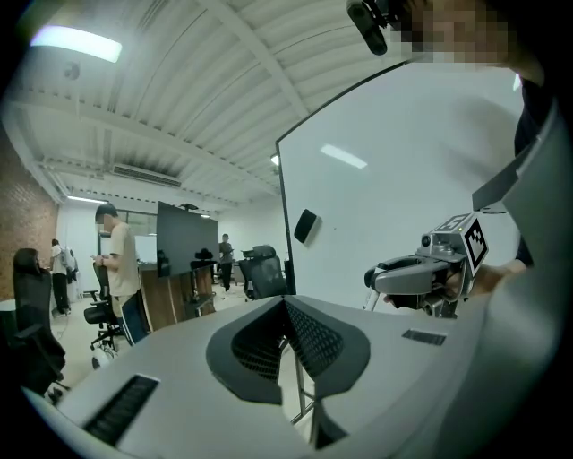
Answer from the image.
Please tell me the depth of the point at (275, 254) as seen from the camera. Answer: 1.76 m.
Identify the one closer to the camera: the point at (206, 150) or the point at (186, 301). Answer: The point at (186, 301).
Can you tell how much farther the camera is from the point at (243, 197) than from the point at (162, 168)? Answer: 2.15 m.
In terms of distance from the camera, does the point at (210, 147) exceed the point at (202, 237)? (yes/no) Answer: Yes.
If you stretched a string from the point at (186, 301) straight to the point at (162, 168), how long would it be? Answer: 2.70 m.
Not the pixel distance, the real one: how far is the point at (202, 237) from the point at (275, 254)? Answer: 1.04 m.
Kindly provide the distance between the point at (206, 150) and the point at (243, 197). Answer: 2.33 m.
